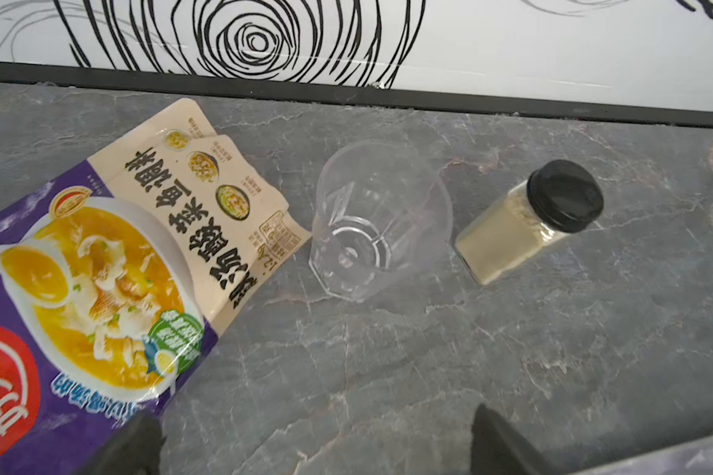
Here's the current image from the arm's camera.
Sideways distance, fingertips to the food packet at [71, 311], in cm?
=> Left 15.0 centimeters
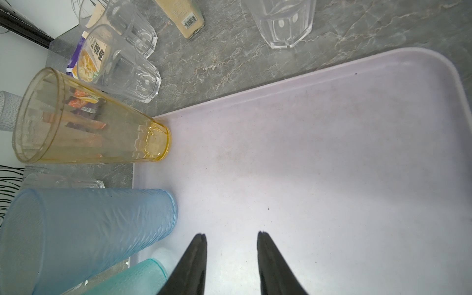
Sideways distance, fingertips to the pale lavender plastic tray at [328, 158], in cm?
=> Right 10.4 centimeters
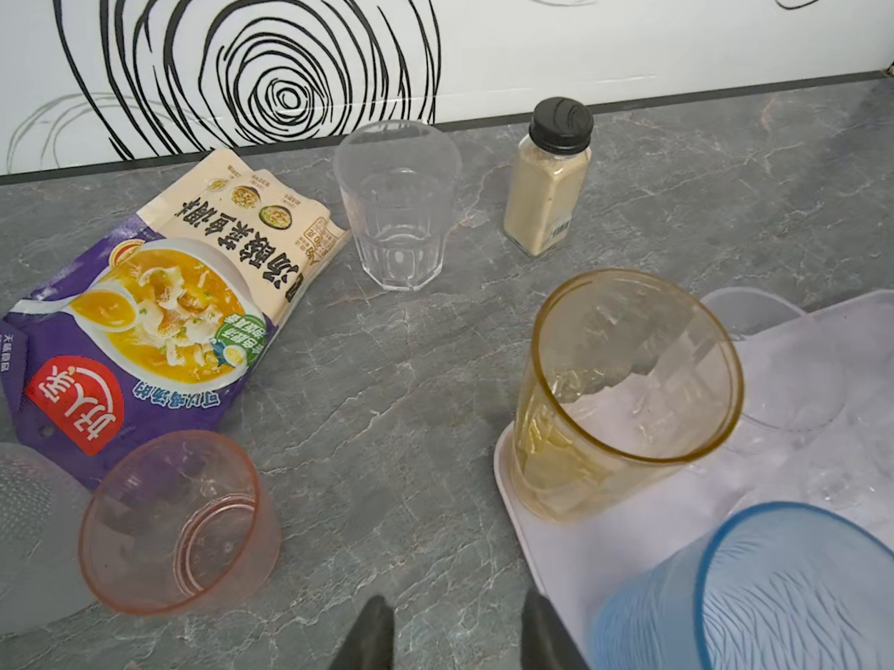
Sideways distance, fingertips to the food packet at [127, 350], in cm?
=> Left 21.8 centimeters
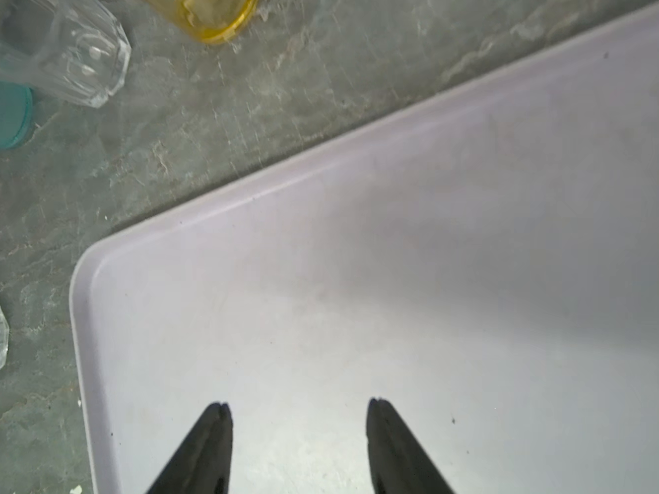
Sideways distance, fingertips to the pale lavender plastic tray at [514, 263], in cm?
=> Right 9.9 centimeters
